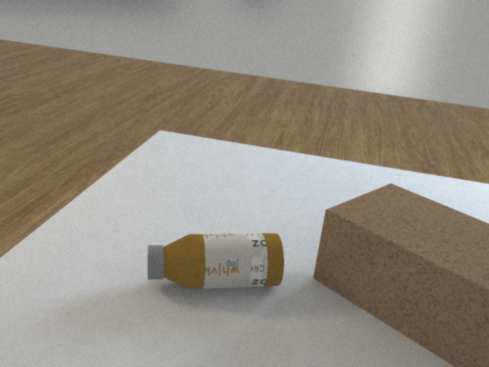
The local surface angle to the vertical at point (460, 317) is 0°.
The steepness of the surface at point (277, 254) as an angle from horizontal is 48°.
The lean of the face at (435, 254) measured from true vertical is 90°.
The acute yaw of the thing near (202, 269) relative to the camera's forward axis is 77°.
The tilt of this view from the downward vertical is 66°.
